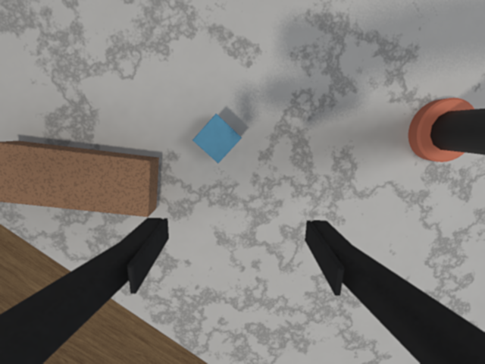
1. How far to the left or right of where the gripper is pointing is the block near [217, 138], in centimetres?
For the block near [217, 138]: 2.6 centimetres left.
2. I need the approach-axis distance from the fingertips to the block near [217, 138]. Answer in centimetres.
Roughly 18.9 centimetres.
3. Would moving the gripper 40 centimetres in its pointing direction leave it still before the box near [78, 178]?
Nope
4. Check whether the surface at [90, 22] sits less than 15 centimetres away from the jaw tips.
Nope
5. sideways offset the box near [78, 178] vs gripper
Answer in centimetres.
For the box near [78, 178]: 21.0 centimetres left.
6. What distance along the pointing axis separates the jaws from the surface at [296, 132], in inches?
Roughly 9.7 inches ahead of the tips.
